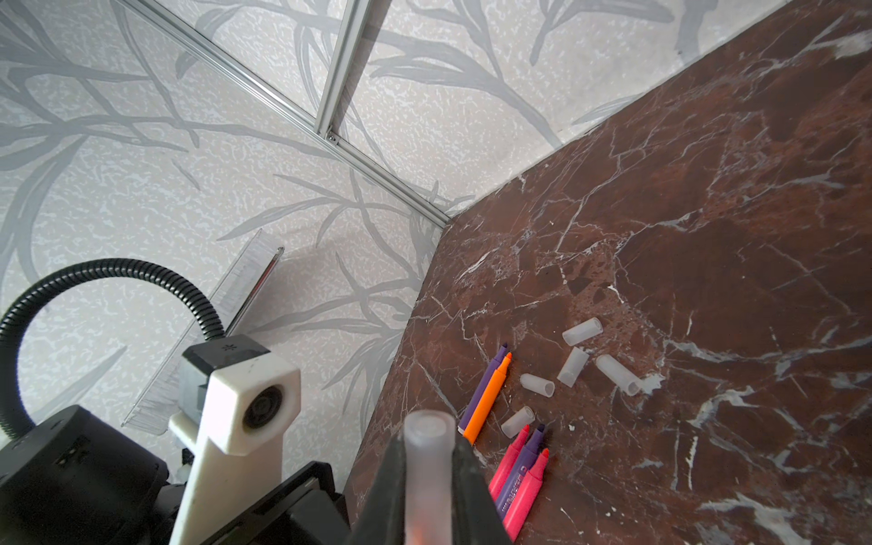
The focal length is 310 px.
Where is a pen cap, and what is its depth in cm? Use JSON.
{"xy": [428, 426], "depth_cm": 8.8}
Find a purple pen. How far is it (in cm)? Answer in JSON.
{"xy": [504, 349], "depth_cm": 40.3}
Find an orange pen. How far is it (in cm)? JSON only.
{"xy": [497, 379], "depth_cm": 38.5}
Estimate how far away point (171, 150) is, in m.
0.64
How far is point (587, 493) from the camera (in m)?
0.25
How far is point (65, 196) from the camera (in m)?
0.56
